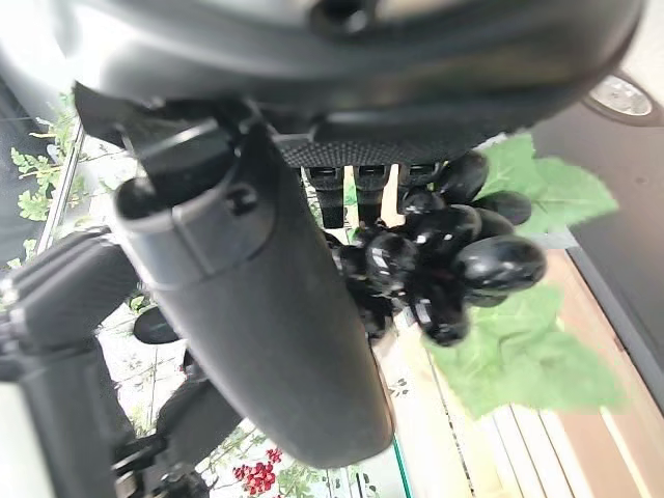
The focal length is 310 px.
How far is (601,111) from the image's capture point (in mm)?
547

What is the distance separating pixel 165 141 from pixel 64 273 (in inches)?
3.78

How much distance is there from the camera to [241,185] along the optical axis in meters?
0.053

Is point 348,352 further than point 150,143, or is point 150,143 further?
point 348,352

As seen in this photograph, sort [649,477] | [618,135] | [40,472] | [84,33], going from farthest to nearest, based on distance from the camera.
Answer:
1. [618,135]
2. [649,477]
3. [40,472]
4. [84,33]

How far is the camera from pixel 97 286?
116 mm

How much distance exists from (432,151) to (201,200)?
0.048 meters

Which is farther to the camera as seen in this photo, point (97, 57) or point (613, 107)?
point (613, 107)

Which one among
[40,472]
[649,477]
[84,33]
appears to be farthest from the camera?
[649,477]

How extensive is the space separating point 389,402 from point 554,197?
0.155 meters

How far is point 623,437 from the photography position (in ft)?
1.062

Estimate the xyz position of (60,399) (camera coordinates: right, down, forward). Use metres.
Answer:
(-0.093, 0.049, 0.106)

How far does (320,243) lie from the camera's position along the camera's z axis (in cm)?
6.9

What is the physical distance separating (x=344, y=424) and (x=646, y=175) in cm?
64.1

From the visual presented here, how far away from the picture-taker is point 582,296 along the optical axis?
0.397 metres

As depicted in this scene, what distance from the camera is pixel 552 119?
0.536 metres

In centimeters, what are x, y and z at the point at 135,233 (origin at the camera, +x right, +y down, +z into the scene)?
(-3.2, -0.4, 5.1)

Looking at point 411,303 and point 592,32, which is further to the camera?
point 411,303

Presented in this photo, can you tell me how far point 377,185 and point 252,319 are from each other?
95mm

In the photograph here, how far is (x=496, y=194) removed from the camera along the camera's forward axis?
14.2 cm

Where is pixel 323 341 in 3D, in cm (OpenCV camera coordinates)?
(-0.2, 1.9, 7.0)

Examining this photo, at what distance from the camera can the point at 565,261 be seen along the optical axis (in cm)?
42.0

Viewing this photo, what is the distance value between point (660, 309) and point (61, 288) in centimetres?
55.0
